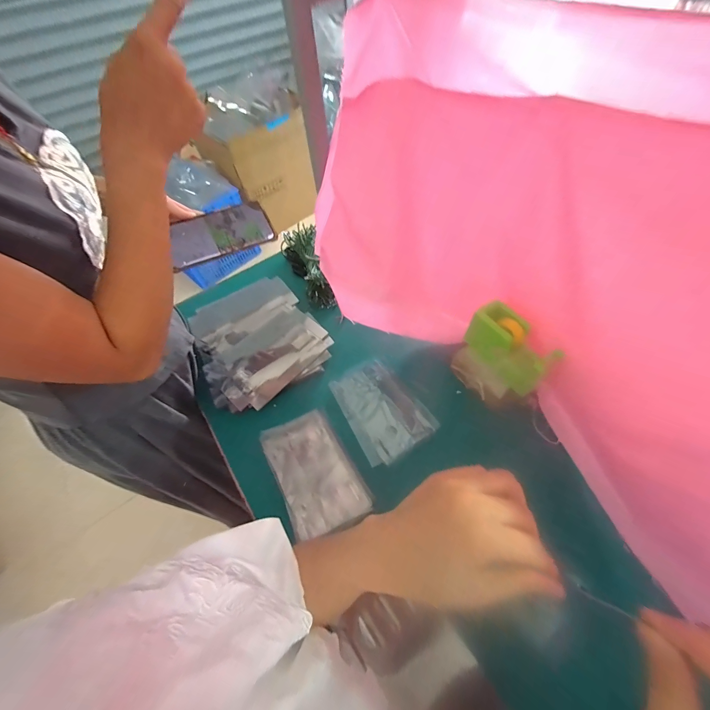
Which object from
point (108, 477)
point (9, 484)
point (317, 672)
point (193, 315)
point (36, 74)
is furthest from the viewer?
point (9, 484)

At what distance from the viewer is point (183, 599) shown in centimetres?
21.0

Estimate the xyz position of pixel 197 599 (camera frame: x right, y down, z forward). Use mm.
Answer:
(-114, 178, 217)

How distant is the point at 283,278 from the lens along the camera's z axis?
2.343ft

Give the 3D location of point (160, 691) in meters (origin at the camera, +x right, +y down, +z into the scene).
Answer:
(-0.101, 0.175, 0.155)

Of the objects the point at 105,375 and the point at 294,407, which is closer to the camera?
the point at 105,375

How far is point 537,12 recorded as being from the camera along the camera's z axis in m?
0.375

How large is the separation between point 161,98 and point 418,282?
413 millimetres

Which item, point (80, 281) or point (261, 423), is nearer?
point (80, 281)

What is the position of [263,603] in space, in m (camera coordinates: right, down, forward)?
(-0.069, 0.187, 0.225)

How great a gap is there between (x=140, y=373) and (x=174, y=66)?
0.290 metres

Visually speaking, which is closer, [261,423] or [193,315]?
[261,423]

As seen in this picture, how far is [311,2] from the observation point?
42.1cm

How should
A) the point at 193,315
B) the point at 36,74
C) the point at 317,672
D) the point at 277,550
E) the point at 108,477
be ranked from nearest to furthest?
the point at 317,672 < the point at 277,550 < the point at 36,74 < the point at 108,477 < the point at 193,315

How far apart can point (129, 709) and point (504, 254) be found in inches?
22.64

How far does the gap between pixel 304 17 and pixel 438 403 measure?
61.9 centimetres

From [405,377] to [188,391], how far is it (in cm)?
38.0

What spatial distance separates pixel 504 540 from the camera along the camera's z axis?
0.587 feet

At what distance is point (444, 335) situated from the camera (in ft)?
1.766

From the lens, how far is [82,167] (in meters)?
0.331

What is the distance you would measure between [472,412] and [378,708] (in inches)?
14.76

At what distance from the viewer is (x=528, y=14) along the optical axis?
38.1 centimetres

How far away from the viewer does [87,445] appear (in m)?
0.428
